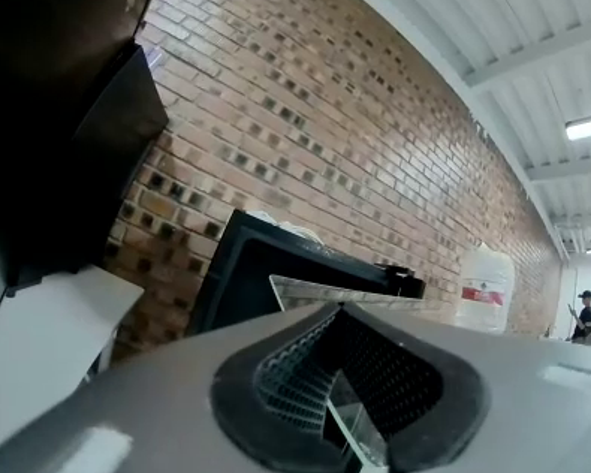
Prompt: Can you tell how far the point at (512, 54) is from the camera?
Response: 87.3 centimeters

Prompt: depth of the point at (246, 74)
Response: 69.7 centimeters

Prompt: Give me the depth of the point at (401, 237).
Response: 99.5 centimeters

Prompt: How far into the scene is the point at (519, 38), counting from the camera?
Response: 72.7 centimeters

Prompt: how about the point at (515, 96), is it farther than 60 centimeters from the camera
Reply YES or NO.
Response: YES

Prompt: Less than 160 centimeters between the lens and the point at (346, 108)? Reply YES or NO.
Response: YES

